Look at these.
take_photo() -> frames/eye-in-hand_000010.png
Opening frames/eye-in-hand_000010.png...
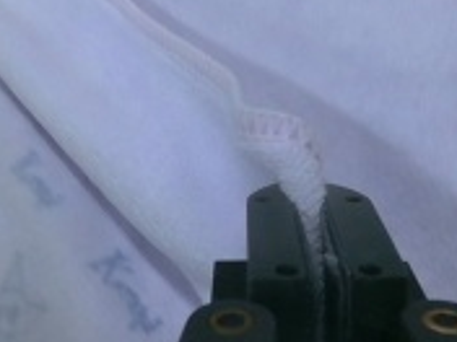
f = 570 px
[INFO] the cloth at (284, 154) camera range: 4.5 in.
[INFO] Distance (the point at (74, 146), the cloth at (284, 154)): 3.3 in.
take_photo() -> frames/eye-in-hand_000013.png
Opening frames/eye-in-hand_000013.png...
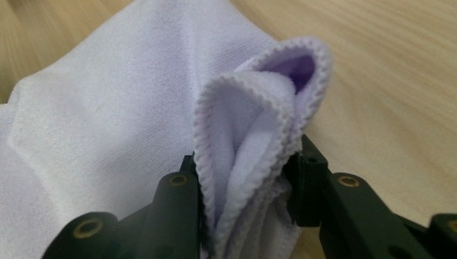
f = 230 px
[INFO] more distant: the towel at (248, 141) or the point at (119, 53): The point at (119, 53).
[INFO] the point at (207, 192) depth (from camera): 2.9 in.
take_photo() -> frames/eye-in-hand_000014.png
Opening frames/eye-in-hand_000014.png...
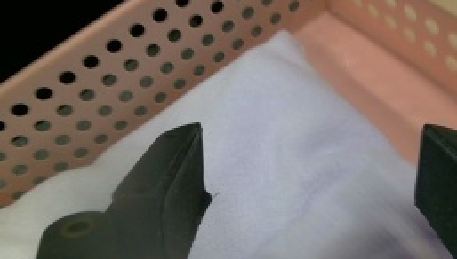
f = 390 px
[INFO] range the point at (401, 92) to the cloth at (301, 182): 3.3 in.
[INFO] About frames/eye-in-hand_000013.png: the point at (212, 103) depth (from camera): 3.0 in.
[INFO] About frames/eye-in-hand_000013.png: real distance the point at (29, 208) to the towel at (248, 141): 5.1 in.
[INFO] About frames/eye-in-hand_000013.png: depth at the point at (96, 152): 5.1 in.
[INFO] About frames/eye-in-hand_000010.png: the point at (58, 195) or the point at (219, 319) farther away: The point at (58, 195).
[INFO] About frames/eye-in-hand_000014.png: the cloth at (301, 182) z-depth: 6.7 in.
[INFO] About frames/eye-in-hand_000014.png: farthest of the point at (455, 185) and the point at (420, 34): The point at (420, 34).
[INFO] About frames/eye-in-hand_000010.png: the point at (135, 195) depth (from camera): 6.0 in.
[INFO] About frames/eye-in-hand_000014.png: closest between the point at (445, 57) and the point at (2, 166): The point at (445, 57).
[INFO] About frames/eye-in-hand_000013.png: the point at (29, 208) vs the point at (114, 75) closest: The point at (29, 208).
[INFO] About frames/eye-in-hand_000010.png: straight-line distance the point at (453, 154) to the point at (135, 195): 3.2 in.
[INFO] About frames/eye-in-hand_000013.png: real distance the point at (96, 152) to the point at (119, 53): 3.0 in.
